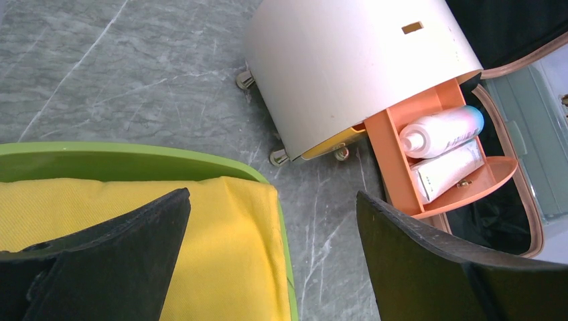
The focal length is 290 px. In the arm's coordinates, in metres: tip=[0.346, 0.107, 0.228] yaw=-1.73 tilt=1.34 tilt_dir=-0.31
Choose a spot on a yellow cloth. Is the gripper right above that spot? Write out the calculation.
Yellow cloth: pixel (228, 285)
Where the gripper would land: (194, 233)
Offset right in the picture ~ 0.036 m
Offset up in the picture ~ -0.043 m
Picture right, in the arm's axes = (cos(yaw), sin(yaw)) = (cos(-1.73), sin(-1.73)) = (-0.159, -0.987)
Picture up, in the arm's axes = (-sin(yaw), cos(yaw)) = (0.987, -0.159)
Move = offset right * picture right + offset up * picture up = 0.036 * (-0.159, -0.987) + (-0.043) * (0.987, -0.159) = (-0.048, -0.029) m
New position = tip + move = (0.346, 0.107) + (-0.048, -0.029) = (0.298, 0.078) m
Length of the move = sqrt((-0.048)**2 + (-0.029)**2) = 0.056 m
Lined up (within 0.02 m)? 0.056 >= 0.02, so no
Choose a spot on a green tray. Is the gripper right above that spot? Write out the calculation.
Green tray: pixel (105, 162)
Where the gripper would land: (194, 233)
Offset right in the picture ~ -0.081 m
Offset up in the picture ~ 0.052 m
Picture right, in the arm's axes = (cos(yaw), sin(yaw)) = (cos(-1.73), sin(-1.73)) = (-0.159, -0.987)
Picture up, in the arm's axes = (-sin(yaw), cos(yaw)) = (0.987, -0.159)
Move = offset right * picture right + offset up * picture up = -0.081 * (-0.159, -0.987) + 0.052 * (0.987, -0.159) = (0.064, 0.072) m
New position = tip + move = (0.346, 0.107) + (0.064, 0.072) = (0.410, 0.179) m
Length of the move = sqrt(0.064**2 + 0.072**2) = 0.096 m
Lined up (within 0.02 m)? 0.096 >= 0.02, so no
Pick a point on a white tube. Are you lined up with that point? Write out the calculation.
White tube: pixel (439, 173)
Where the gripper would land: (194, 233)
Offset right in the picture ~ 0.190 m
Offset up in the picture ~ 0.058 m
Picture right, in the arm's axes = (cos(yaw), sin(yaw)) = (cos(-1.73), sin(-1.73)) = (-0.159, -0.987)
Picture up, in the arm's axes = (-sin(yaw), cos(yaw)) = (0.987, -0.159)
Move = offset right * picture right + offset up * picture up = 0.190 * (-0.159, -0.987) + 0.058 * (0.987, -0.159) = (0.027, -0.197) m
New position = tip + move = (0.346, 0.107) + (0.027, -0.197) = (0.373, -0.090) m
Length of the move = sqrt(0.027**2 + (-0.197)**2) = 0.199 m
Lined up (within 0.02 m)? 0.199 >= 0.02, so no
